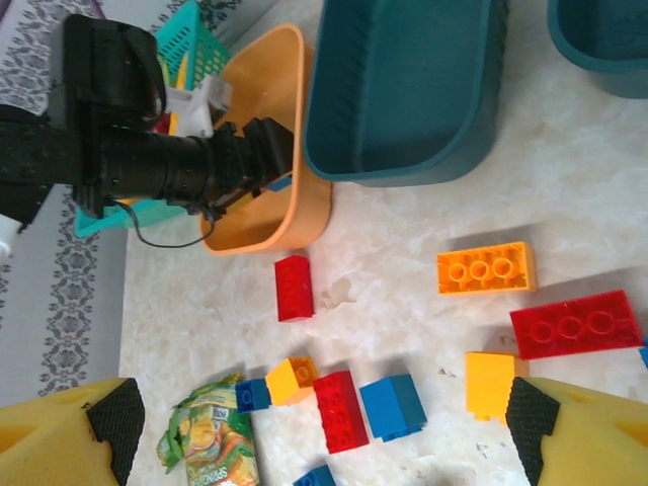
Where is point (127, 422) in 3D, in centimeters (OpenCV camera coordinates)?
(-4.3, 3.8, 8.6)

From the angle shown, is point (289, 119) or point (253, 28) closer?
point (289, 119)

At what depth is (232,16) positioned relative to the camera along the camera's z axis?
1.878 ft

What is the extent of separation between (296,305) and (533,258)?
8.57 inches

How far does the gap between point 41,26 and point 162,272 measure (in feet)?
1.29

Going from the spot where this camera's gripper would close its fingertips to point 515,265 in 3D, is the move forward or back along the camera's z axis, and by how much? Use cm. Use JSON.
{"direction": "forward", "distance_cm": 17.2}

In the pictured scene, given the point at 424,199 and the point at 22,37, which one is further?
the point at 22,37

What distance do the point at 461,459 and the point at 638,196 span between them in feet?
0.69

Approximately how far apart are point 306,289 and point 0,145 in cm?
26.4

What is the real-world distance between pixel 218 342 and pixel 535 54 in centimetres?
45.3

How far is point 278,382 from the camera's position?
0.38 meters

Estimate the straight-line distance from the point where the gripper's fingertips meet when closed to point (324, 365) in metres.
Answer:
0.30

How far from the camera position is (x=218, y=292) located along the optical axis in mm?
530

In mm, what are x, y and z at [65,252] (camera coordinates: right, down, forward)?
(-484, 10, 738)

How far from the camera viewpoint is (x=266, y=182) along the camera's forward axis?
365 millimetres

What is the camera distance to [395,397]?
0.968 feet

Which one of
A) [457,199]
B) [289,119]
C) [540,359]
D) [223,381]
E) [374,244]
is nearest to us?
[540,359]

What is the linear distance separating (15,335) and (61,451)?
75.5 cm

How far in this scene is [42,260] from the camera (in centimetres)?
70.7

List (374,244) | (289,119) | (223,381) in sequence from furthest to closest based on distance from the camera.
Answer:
(289,119) > (223,381) > (374,244)

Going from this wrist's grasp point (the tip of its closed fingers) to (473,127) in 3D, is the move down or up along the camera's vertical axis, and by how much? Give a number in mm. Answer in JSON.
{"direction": "up", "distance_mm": 113}

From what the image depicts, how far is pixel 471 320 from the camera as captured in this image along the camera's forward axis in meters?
0.30

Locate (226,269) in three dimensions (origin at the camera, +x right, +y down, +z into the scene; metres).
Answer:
(-0.129, 0.030, 0.526)

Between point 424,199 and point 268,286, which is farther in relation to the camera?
point 268,286

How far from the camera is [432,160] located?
268 mm

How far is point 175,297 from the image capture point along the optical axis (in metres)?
0.61

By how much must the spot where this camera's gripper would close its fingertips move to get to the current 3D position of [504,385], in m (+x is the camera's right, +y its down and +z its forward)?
(0.112, 0.051, 0.153)
